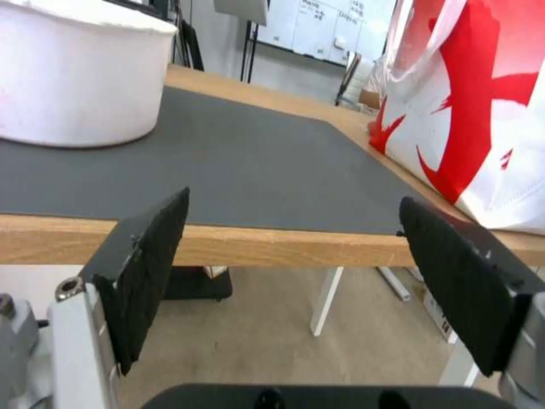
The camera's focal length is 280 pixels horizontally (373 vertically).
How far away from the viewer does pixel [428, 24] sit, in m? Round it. Roughly 0.41 m.
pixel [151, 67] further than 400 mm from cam Nope
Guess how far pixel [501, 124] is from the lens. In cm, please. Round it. 35 cm.
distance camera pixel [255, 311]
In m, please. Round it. 1.33 m.
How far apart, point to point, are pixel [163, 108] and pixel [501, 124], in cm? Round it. It comes to 48 cm.
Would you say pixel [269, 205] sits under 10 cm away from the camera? Nope
